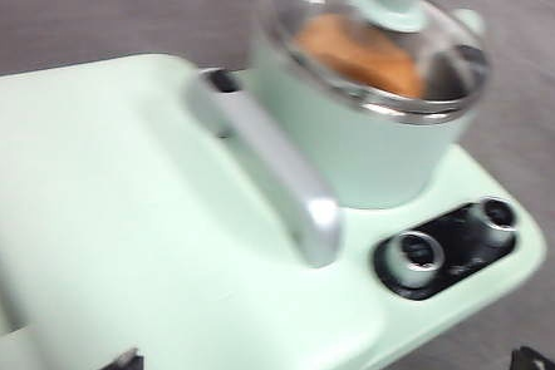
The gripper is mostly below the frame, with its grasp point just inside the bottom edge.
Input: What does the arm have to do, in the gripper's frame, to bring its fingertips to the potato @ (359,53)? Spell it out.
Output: One inch to the right / two inches up / twelve inches forward
